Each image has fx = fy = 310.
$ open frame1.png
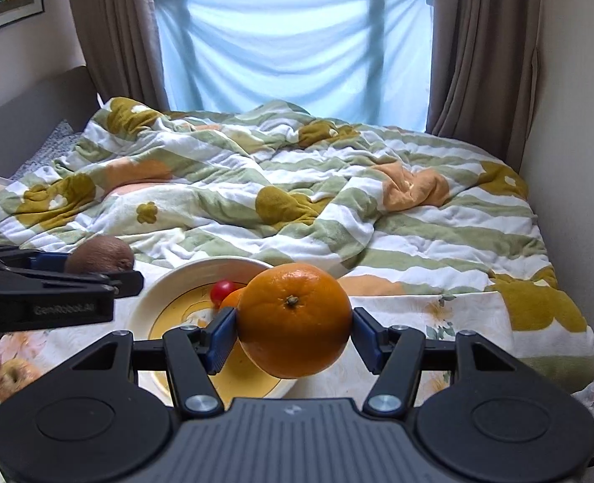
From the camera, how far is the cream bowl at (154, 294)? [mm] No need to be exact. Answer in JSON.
{"value_mm": 327}
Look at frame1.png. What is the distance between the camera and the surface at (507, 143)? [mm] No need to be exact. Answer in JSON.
{"value_mm": 1064}
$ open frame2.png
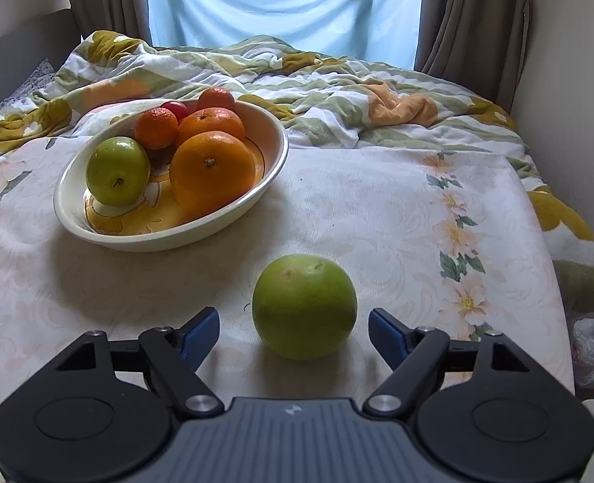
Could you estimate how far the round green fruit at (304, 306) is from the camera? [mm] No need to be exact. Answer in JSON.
{"value_mm": 131}
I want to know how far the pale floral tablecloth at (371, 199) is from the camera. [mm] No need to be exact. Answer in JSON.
{"value_mm": 240}
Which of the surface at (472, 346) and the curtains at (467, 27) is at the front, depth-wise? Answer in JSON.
{"value": "surface at (472, 346)"}
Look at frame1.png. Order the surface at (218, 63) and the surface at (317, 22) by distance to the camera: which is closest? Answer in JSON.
{"value": "surface at (317, 22)"}
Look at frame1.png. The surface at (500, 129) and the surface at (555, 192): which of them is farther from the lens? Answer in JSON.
{"value": "surface at (500, 129)"}
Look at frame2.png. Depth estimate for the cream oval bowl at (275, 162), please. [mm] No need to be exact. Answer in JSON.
{"value_mm": 211}
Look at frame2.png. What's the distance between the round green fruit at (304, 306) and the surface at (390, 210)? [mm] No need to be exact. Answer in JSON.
{"value_mm": 132}
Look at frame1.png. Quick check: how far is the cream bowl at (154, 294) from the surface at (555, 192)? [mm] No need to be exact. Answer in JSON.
{"value_mm": 1125}
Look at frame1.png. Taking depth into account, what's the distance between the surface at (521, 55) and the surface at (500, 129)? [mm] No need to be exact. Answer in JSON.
{"value_mm": 347}
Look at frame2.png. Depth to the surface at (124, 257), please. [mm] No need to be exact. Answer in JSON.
{"value_mm": 194}
